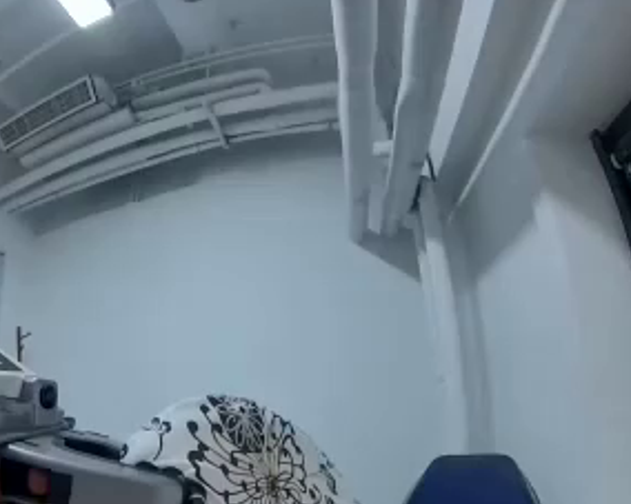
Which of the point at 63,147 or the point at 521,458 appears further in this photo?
the point at 63,147

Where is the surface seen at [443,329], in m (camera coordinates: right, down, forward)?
(0.536, 0.301, 1.348)

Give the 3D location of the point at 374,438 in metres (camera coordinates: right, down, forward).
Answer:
(0.349, 1.006, 1.655)

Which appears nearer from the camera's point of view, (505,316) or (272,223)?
(505,316)

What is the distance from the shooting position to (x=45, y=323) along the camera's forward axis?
7.183 ft

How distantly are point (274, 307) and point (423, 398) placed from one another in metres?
1.023

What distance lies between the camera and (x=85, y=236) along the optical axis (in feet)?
8.034

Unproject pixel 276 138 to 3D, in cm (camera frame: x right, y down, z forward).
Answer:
(-27.0, -83.2, 252.2)

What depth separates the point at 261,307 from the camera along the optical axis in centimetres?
202.4

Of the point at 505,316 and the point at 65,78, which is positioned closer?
the point at 505,316

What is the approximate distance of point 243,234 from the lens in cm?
223.9

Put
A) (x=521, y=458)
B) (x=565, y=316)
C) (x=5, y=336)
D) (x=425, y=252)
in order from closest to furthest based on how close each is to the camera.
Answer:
(x=565, y=316)
(x=521, y=458)
(x=425, y=252)
(x=5, y=336)

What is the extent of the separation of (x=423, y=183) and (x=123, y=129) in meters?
1.857

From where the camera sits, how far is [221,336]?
197.8 cm

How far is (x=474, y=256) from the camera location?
153.9cm

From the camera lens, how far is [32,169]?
2138 mm

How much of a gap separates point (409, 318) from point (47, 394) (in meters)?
1.902

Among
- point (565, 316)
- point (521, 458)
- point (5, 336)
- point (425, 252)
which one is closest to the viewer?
point (565, 316)

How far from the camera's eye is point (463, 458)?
3.022 ft

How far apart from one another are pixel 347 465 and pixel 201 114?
7.358 feet

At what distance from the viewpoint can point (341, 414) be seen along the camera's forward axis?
1727 mm

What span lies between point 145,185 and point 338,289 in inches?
68.04

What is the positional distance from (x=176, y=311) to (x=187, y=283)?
0.207 meters
